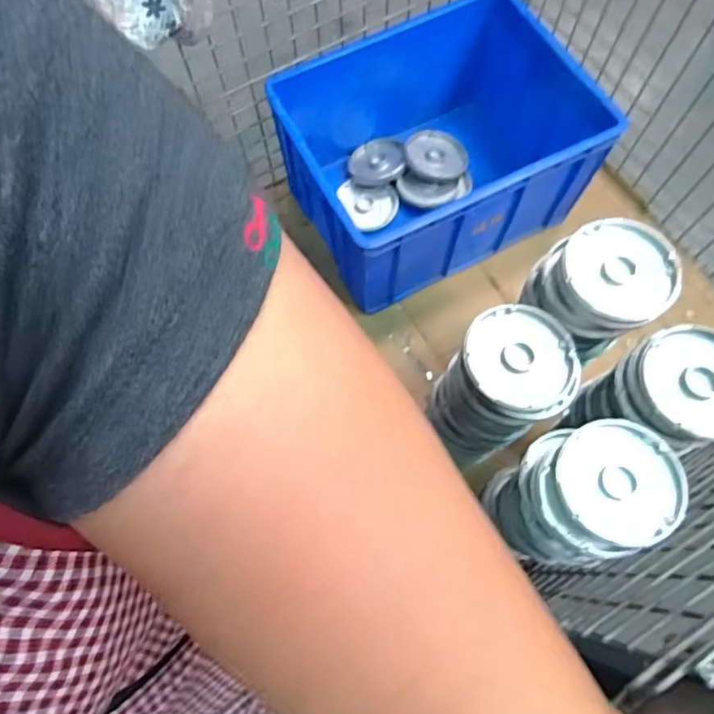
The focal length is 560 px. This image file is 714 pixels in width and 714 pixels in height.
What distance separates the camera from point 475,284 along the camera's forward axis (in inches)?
47.51

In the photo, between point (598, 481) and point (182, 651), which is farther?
point (598, 481)

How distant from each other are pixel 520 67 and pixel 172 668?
3.776 feet

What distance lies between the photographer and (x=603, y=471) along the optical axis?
2.222ft

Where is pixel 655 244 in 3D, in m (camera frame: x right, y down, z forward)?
(0.387, -0.147, 0.729)

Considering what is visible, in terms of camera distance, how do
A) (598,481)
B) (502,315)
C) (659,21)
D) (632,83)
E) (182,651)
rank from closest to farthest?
(182,651) → (598,481) → (502,315) → (659,21) → (632,83)

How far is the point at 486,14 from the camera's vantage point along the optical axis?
1.067 metres

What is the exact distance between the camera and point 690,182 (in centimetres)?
111.9

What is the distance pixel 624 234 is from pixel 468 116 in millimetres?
605

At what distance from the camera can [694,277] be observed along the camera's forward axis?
1.186 m

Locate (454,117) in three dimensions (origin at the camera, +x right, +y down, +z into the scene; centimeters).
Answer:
(21.5, -53.2, 121.8)

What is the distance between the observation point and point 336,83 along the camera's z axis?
1234 millimetres

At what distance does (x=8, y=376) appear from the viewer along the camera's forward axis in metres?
0.102

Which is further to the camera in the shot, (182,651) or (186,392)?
(182,651)

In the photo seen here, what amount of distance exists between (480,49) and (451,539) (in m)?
1.178

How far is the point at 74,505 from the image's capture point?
0.404ft

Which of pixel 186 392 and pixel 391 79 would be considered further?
pixel 391 79

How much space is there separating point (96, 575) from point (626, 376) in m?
0.684

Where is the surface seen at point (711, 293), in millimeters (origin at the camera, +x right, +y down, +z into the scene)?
(734, -134, 1174)

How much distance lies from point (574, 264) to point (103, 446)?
0.715 m

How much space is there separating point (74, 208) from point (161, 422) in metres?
0.044

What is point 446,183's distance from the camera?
1.209 metres

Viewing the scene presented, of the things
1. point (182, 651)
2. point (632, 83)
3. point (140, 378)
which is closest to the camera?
point (140, 378)
